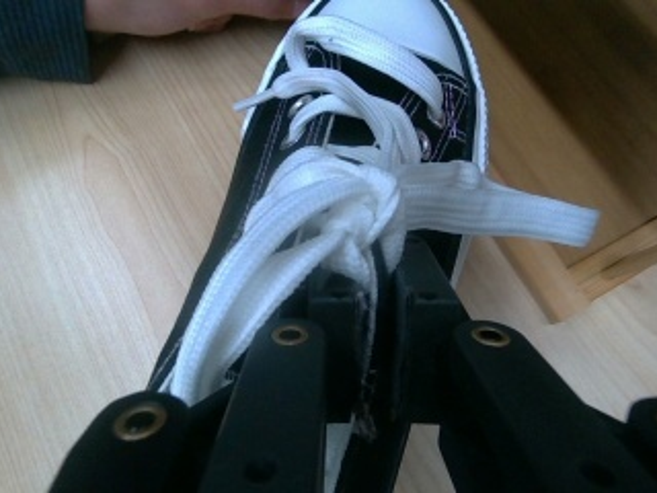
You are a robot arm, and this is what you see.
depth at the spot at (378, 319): 9.3 centimetres.
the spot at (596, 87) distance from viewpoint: 27.8 centimetres.
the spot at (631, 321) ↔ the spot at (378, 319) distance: 21.0 centimetres.
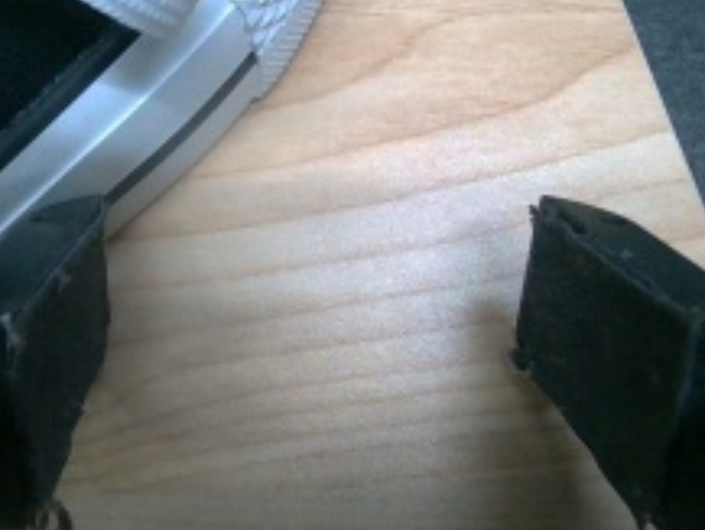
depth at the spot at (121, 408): 10.0 centimetres.
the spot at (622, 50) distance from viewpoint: 14.2 centimetres.
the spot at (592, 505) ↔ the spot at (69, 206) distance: 8.1 centimetres.
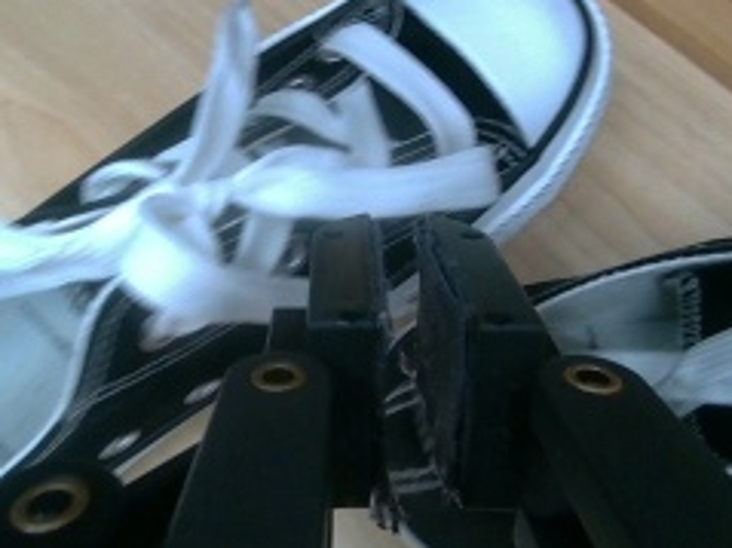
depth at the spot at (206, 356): 13.3 centimetres.
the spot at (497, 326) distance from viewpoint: 7.8 centimetres.
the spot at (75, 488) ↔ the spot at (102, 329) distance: 6.9 centimetres.
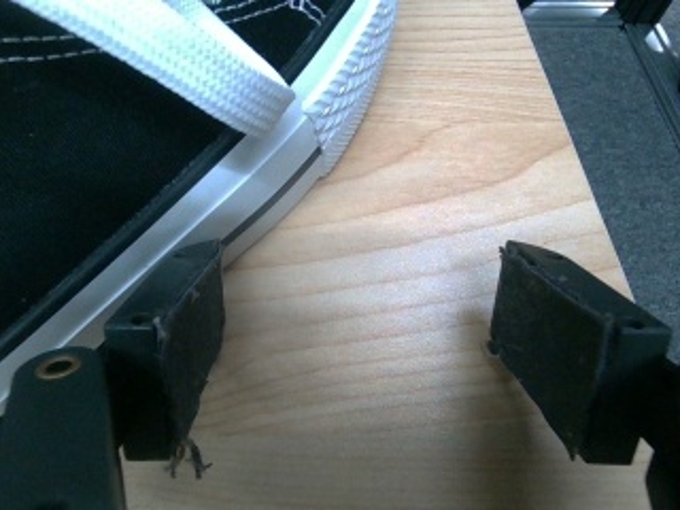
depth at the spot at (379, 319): 11.0 centimetres.
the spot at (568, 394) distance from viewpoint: 7.2 centimetres.
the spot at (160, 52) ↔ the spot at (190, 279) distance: 3.4 centimetres.
